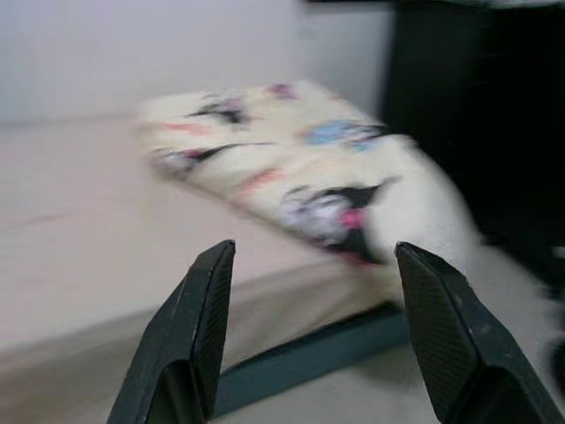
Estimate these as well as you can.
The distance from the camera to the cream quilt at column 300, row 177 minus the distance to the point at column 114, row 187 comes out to -4.7 inches.
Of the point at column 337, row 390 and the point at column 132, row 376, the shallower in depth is the point at column 132, row 376.
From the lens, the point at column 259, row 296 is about 23.1 inches away.
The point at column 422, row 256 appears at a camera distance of 3.8 inches.
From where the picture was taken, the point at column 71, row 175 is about 33.4 inches away.
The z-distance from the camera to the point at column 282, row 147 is 30.5 inches.
